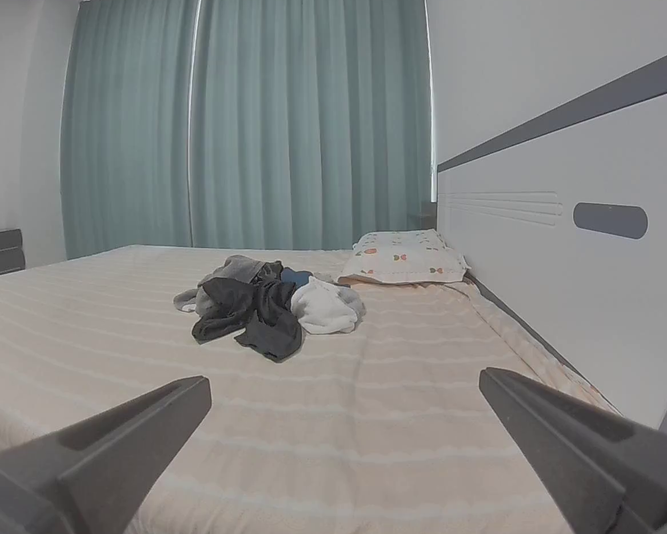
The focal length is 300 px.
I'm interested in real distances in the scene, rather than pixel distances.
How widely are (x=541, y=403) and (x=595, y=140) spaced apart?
452mm

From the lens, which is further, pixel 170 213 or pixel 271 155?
pixel 170 213

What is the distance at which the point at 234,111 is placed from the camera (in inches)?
71.78

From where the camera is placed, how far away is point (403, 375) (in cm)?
48.8

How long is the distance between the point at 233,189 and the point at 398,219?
1148 mm

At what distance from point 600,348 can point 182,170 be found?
7.787ft

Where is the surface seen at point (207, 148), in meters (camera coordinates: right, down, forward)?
(-0.908, -0.829, 1.913)

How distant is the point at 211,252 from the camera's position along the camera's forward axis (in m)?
1.61

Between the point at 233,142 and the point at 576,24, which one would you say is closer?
the point at 576,24

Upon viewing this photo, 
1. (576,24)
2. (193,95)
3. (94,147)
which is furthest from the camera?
(94,147)

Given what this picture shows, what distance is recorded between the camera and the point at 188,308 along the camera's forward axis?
761 mm

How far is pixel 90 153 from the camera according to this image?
2.06 m

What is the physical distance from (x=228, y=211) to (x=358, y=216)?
0.92m

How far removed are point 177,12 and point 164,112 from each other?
87.2 cm

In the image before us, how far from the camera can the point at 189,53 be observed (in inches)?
68.96

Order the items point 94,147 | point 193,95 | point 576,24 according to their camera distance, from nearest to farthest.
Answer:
1. point 576,24
2. point 193,95
3. point 94,147

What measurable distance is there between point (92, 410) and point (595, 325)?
747mm

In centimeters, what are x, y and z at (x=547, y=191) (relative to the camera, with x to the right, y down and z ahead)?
(39.9, -13.0, 46.4)

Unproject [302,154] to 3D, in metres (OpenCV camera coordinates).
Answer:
(-0.204, -0.732, 1.839)

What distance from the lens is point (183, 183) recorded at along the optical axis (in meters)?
2.00

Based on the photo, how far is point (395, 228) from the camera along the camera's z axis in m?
1.89

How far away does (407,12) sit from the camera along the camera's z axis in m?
1.50

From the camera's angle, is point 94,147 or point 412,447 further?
point 94,147
